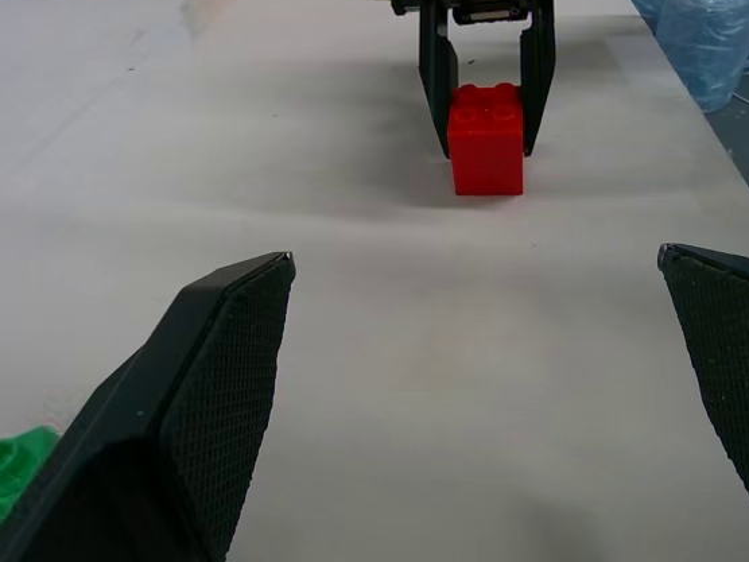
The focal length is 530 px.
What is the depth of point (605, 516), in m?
0.131
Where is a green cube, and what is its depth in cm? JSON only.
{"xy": [19, 466], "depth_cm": 12.5}
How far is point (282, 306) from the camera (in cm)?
9.5
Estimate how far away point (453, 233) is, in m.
0.223
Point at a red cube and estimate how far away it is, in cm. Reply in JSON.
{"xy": [486, 144], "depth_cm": 22.0}
